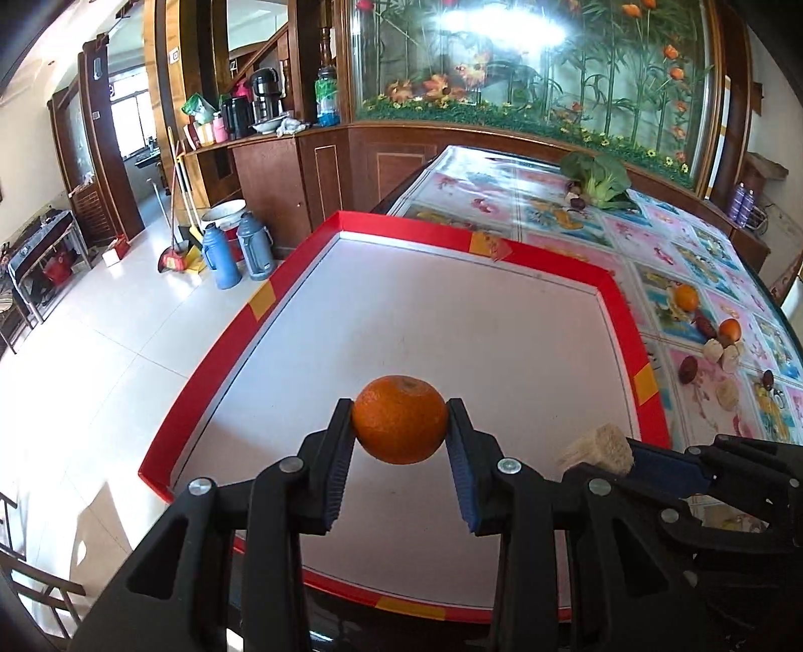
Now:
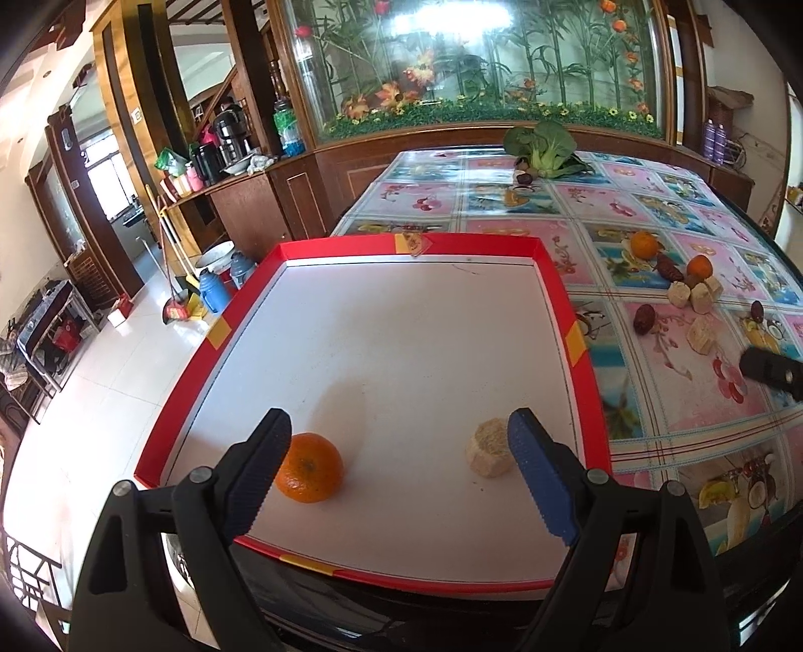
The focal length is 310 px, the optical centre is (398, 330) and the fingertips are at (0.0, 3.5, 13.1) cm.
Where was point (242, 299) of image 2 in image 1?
[290, 266]
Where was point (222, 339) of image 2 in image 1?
[265, 308]
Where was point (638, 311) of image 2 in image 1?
[684, 361]
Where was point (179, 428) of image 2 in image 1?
[201, 411]
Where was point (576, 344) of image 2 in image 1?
[647, 385]
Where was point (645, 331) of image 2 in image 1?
[688, 380]
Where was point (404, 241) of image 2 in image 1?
[484, 242]
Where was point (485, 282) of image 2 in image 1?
[551, 302]
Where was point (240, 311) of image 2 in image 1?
[287, 279]
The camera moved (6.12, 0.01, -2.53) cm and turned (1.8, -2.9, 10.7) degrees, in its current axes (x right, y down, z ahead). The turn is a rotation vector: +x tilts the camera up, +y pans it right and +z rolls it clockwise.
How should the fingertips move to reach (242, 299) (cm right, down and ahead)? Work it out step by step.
In image 1: (290, 266)
Lens distortion: too large to triangulate
Estimated depth ≈ 24.1 cm
Right of the camera ≈ -13.4 cm
Down from the camera ≈ -2.7 cm
From the fingertips = (right, down, depth) - fingertips = (-13.4, -2.7, 24.1) - (0.0, 3.5, 13.1) = (-13.4, -6.2, 11.0) cm
Between the fingers? no
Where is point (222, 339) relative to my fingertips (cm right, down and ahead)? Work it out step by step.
In image 1: (265, 308)
Lens distortion: too large to triangulate
Estimated depth ≈ 21.5 cm
Right of the camera ≈ -13.8 cm
Down from the camera ≈ 0.7 cm
From the fingertips = (right, down, depth) - fingertips = (-13.8, 0.7, 21.5) - (0.0, 3.5, 13.1) = (-13.8, -2.8, 8.4) cm
Between the fingers? no
